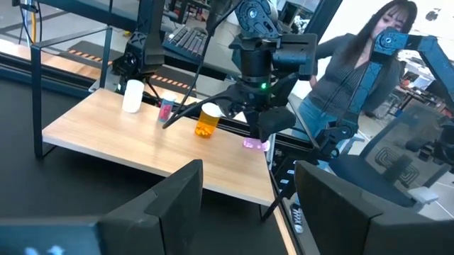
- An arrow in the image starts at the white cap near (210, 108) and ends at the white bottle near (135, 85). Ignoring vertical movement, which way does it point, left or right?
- left
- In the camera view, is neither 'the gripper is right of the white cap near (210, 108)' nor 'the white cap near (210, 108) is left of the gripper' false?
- yes
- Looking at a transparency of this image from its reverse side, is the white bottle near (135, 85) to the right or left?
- right
